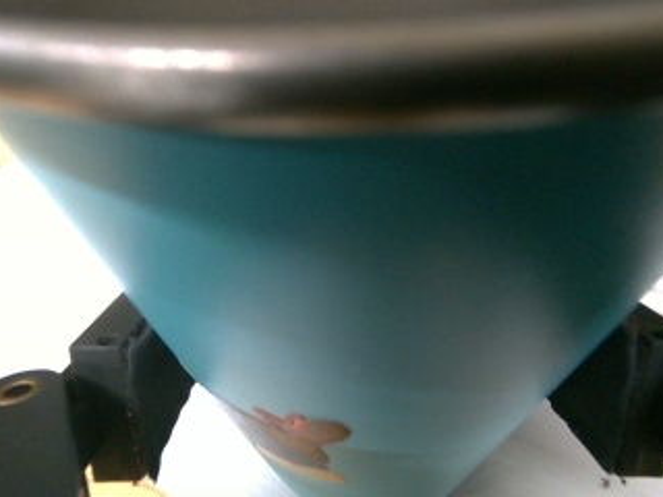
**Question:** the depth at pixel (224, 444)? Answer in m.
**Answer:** Around 0.153 meters.

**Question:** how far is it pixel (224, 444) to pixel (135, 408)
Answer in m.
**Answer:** About 0.094 meters.

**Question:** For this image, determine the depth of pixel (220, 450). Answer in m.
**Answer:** 0.151 meters, roughly.

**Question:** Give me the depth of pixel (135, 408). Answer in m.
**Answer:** Pixel (135, 408) sits about 0.069 meters away.

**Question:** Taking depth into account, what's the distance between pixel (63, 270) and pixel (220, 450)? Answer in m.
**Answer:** Approximately 0.114 meters.

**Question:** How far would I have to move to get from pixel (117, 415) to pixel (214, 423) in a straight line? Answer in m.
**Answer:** Just about 0.097 meters.

